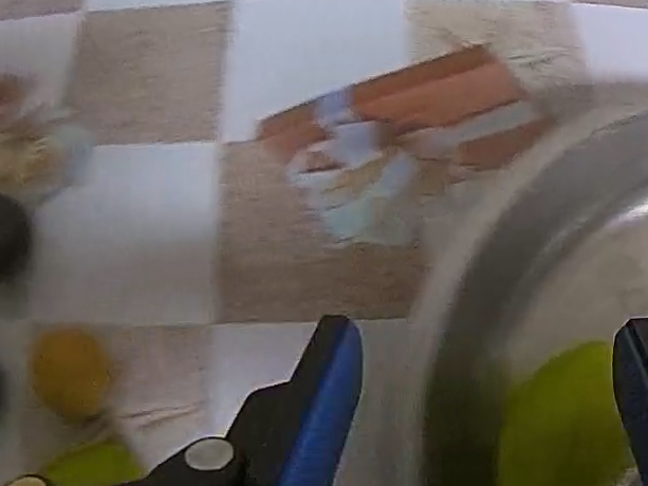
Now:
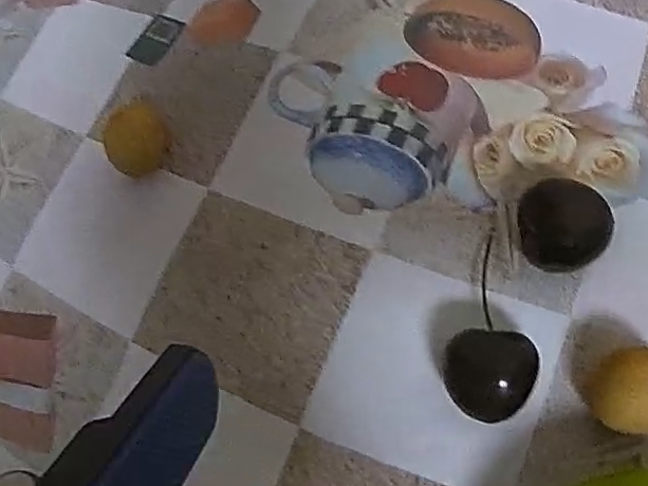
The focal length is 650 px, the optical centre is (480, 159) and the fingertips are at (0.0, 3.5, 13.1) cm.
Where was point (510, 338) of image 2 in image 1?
out of view
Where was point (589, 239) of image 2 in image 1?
out of view
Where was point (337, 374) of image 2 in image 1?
out of view
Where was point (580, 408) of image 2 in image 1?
[41, 404]
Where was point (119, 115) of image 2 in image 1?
out of view
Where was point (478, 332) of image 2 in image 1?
out of view
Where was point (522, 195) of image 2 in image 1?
out of view
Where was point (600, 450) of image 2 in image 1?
[75, 442]
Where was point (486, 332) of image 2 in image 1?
out of view
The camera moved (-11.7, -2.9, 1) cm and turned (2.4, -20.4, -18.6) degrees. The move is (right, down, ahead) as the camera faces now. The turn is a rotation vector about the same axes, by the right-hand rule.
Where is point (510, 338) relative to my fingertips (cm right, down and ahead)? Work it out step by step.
Same point in image 1: out of view, so can't triangulate
Estimated depth ≈ 17.7 cm
Right of the camera = (x - centre x) * depth / focal length = (510 - 480) * 17.7 / 650 = 0.8 cm
Down from the camera = (y - centre y) * depth / focal length = (338 - 159) * 17.7 / 650 = 4.9 cm
Offset = (right, down, depth) - fingertips = (0.8, 4.9, 17.7) - (0.0, 3.5, 13.1) = (0.8, 1.4, 4.6) cm
Between the fingers? no
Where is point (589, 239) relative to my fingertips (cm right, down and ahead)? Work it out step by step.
Same point in image 1: out of view, so can't triangulate
Estimated depth ≈ 18.7 cm
Right of the camera = (x - centre x) * depth / focal length = (589 - 480) * 18.7 / 650 = 3.1 cm
Down from the camera = (y - centre y) * depth / focal length = (239 - 159) * 18.7 / 650 = 2.3 cm
Offset = (right, down, depth) - fingertips = (3.1, 2.3, 18.7) - (0.0, 3.5, 13.1) = (3.1, -1.2, 5.6) cm
Between the fingers? no
